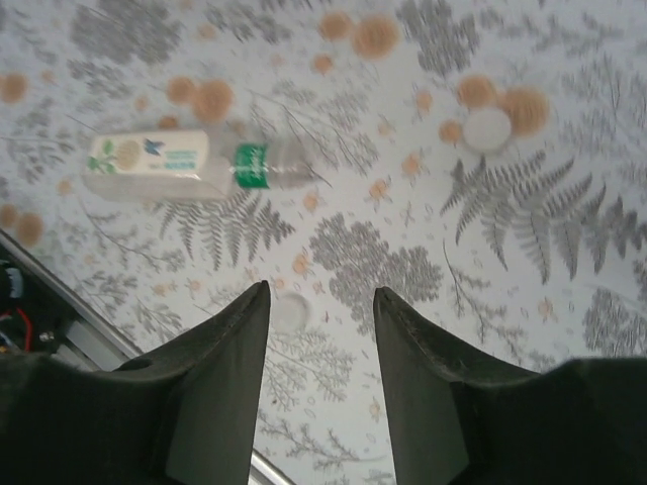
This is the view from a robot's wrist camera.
> Sweeping a vertical line from the image's left edge toward its right, would it reach the bottle at [192, 164] before the small whitish round cap at [488, 126]? Format: JSON
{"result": "yes"}
> One person says the small whitish round cap at [488, 126] is left of the bottle at [192, 164] in the camera view; another says right. Which word did the correct person use: right or left? Format: JSON
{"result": "right"}
